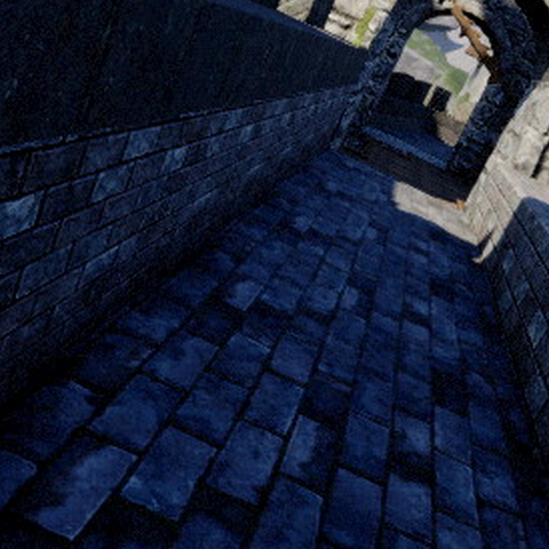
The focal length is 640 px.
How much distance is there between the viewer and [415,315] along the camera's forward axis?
5386 millimetres

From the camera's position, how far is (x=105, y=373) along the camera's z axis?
10.2ft

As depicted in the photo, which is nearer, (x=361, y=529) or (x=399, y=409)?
(x=361, y=529)

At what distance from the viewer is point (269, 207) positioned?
637 cm

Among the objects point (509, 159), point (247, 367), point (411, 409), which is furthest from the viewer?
point (509, 159)

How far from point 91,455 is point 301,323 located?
6.62 feet

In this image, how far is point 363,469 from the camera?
3164 millimetres

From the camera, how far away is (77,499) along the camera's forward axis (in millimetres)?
2398

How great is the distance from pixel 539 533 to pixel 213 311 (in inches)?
88.4

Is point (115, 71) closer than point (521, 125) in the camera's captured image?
Yes

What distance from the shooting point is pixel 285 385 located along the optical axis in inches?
141

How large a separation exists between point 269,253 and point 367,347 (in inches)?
50.7

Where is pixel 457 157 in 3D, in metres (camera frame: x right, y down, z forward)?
(5.32, -3.36, 17.81)

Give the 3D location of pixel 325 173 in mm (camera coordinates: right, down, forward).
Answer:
(762, -1418, 8957)

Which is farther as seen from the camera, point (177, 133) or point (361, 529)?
point (177, 133)

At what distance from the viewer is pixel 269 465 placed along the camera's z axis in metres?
2.94

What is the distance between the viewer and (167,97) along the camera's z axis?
109 inches

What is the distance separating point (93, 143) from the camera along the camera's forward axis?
2.32 meters

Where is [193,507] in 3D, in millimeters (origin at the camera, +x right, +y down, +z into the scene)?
(-297, 909, 2573)

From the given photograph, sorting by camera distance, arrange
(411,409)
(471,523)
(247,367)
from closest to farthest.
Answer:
(471,523)
(247,367)
(411,409)

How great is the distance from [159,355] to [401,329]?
225 centimetres

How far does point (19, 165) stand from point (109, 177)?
2.19 feet

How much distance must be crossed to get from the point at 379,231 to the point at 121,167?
506 cm
